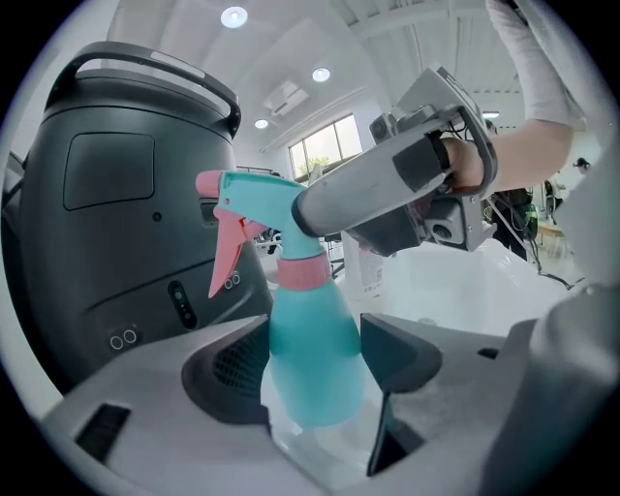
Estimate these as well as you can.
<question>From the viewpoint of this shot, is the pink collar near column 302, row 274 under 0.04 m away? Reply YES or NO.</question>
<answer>NO.</answer>
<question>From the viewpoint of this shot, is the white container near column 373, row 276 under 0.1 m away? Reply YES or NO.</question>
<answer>NO.</answer>
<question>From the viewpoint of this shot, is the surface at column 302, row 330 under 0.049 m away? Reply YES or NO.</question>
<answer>NO.</answer>
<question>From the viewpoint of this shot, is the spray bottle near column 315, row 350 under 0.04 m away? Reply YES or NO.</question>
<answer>NO.</answer>
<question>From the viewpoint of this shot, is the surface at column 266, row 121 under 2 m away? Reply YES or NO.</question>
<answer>NO.</answer>
